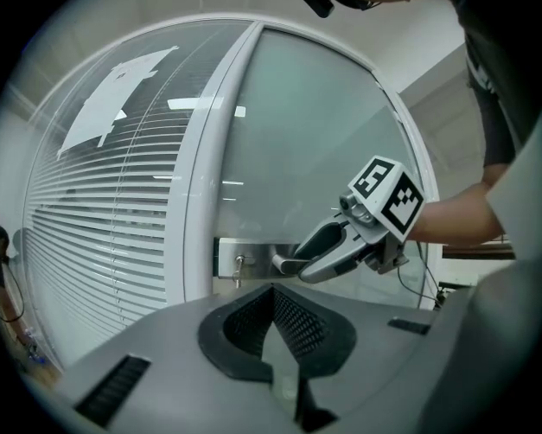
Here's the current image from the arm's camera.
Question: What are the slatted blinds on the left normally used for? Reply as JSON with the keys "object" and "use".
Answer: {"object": "slatted blinds", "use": "blocking or adjusting light and giving privacy"}

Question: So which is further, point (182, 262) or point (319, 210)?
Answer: point (319, 210)

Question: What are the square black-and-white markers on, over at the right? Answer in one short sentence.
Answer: The markers are on the white block attached to the other gripper.

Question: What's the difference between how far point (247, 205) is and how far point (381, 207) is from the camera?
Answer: approx. 5.5 inches

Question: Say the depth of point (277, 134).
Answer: approx. 11.1 inches

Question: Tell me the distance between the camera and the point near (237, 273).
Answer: approx. 8.4 inches

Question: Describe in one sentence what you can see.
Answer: A fisheye view over a grey gripper shows a second gripper with black-and-white markers next to a person's arm, reaching toward the metal lock plate of a frosted glass door, with white blinds to the left.

